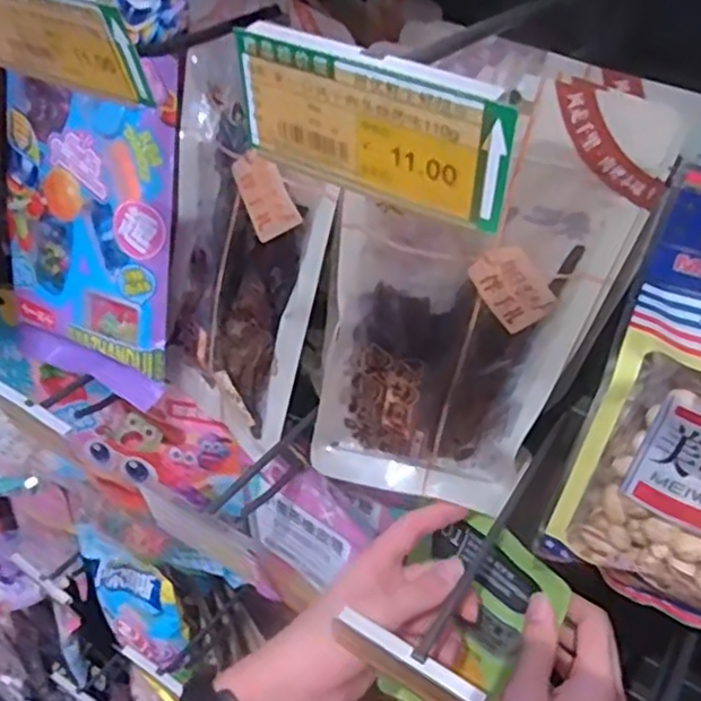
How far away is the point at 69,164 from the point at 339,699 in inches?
14.53

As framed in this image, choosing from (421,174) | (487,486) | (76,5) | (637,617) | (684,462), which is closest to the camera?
(421,174)

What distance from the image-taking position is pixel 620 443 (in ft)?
1.051

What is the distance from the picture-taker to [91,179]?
47.7 cm

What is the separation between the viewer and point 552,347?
400 millimetres

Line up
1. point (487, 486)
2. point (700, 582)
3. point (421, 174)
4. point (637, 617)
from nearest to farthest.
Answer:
point (421, 174) < point (700, 582) < point (487, 486) < point (637, 617)

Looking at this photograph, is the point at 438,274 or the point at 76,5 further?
the point at 438,274

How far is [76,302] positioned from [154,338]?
6.8cm

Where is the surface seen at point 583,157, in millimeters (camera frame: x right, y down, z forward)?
(102, -84, 325)

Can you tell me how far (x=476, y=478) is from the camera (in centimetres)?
47.6

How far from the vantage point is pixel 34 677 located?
4.321ft

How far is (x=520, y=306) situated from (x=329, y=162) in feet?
0.571

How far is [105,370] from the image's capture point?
52.2cm

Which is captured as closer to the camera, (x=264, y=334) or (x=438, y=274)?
(x=438, y=274)

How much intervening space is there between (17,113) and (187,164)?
0.132 metres

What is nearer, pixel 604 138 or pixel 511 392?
pixel 604 138

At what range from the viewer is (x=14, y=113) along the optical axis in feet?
1.614

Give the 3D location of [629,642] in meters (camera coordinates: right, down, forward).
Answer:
(0.264, 0.276, 0.704)

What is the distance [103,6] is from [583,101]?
19.1 cm

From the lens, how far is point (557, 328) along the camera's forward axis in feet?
1.285

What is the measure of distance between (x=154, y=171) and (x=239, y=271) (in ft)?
0.274

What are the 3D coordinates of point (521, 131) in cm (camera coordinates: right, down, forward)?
(7.4, -9.5, 32.3)

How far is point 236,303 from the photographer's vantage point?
44.8 cm
